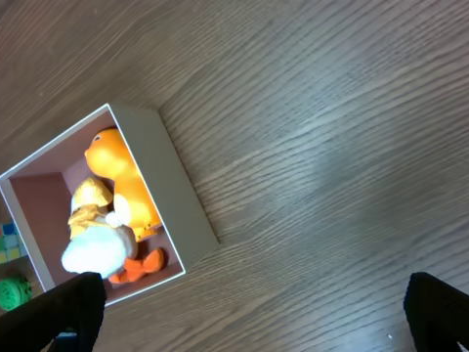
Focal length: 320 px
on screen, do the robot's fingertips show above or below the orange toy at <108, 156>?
below
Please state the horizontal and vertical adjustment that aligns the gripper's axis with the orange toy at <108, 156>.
16.4 cm left; 6.0 cm down
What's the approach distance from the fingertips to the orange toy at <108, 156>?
26.5 cm
